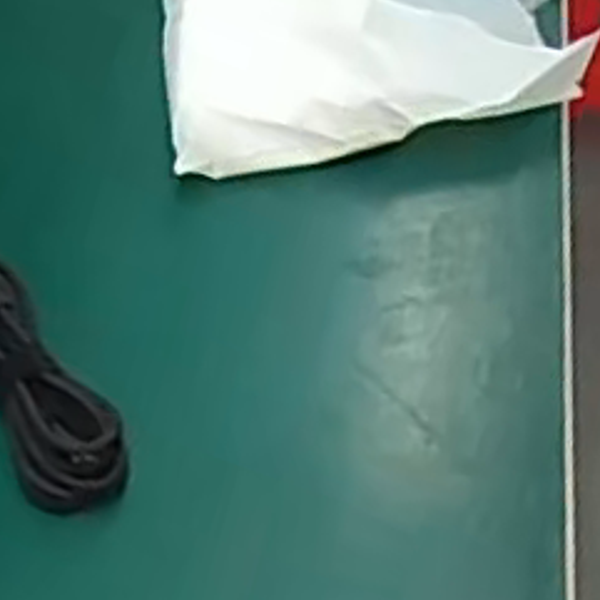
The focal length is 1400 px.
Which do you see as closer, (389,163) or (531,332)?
(531,332)

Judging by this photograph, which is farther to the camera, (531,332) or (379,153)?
(379,153)

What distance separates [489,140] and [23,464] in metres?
0.24

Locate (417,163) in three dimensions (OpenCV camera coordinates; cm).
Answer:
(4.8, -5.6, 57.9)

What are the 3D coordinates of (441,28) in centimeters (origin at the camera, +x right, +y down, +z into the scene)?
(6.2, -11.8, 61.1)

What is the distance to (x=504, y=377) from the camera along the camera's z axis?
19.40 inches

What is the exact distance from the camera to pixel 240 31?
0.59 m

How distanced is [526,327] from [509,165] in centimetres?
9.3

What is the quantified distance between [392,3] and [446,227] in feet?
0.45

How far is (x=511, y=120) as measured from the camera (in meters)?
0.58

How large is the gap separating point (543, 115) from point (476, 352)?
0.14m

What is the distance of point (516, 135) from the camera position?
0.58 metres

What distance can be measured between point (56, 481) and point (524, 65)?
26.6 centimetres

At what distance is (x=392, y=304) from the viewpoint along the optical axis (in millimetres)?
521

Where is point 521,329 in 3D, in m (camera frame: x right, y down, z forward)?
(0.079, 0.010, 0.512)

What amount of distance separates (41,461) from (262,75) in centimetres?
19.5

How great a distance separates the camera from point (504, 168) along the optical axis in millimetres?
579

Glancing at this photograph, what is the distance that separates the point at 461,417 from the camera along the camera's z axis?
48.7 cm

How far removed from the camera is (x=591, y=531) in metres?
1.31

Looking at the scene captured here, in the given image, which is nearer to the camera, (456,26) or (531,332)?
(531,332)

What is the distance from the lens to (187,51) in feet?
1.93
